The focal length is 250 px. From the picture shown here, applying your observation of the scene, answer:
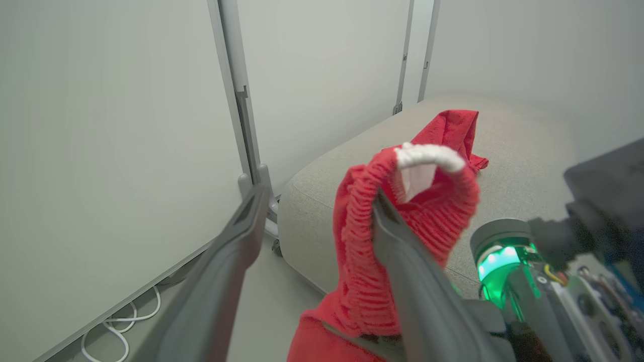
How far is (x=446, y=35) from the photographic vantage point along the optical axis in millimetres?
1201

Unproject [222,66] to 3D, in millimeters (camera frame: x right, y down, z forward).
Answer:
(-256, -275, 618)

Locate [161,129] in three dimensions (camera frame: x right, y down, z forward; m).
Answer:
(-0.368, -0.100, 0.550)

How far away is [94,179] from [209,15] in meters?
0.43

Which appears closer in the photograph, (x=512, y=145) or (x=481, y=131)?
(x=512, y=145)

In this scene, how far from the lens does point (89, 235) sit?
19.47 inches

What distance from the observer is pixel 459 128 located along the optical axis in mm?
408

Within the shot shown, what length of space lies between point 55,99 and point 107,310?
19.52 inches

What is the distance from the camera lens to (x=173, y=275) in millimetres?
737

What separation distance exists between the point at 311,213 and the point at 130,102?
1.427 ft

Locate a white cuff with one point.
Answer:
(424, 155)

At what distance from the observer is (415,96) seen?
57.91 inches

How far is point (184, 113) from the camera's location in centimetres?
58.0

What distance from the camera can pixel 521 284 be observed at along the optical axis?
0.12m

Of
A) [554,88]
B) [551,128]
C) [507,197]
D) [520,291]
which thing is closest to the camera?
[520,291]

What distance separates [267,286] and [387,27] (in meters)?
1.21

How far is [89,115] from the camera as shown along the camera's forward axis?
0.44 metres

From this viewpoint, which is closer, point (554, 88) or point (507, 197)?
point (507, 197)
